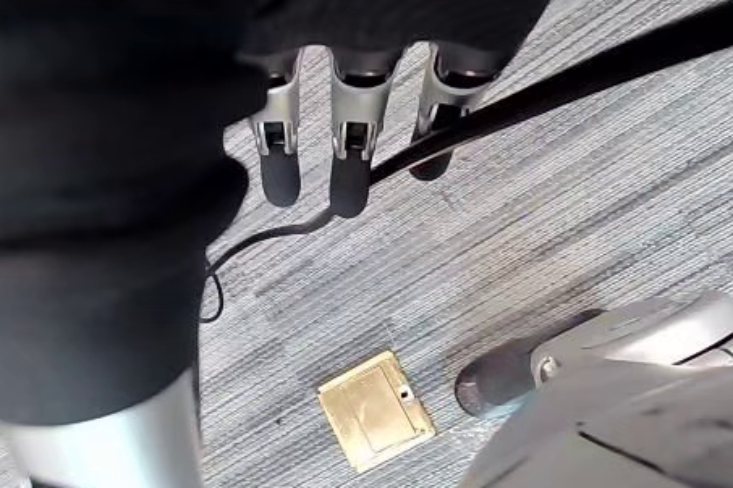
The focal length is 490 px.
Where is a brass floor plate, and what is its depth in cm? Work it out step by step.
Position in the image: (377, 411)
Opposite edges: (351, 368), (397, 455)
Span in pixels = sqrt((397 - 351)^2 + (455 - 368)^2) = 98 px
Physical span: about 11.3 cm
Depth = focal length * physical span / span in pixels = 490 * 11.3 / 98 = 56.5 cm
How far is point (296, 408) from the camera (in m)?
0.614
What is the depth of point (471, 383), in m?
0.555
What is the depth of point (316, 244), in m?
0.623
